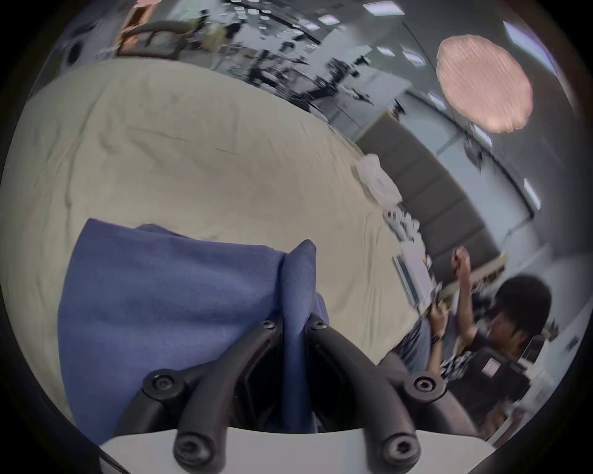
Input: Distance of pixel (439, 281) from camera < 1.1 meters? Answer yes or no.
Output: Yes.
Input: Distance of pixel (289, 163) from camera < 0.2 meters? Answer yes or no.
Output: No.
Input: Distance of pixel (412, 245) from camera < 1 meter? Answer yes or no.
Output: Yes.
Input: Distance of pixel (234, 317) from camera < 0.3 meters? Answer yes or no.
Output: Yes.
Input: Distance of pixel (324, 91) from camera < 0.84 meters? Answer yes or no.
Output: No.
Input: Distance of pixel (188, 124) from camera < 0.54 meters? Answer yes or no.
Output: Yes.
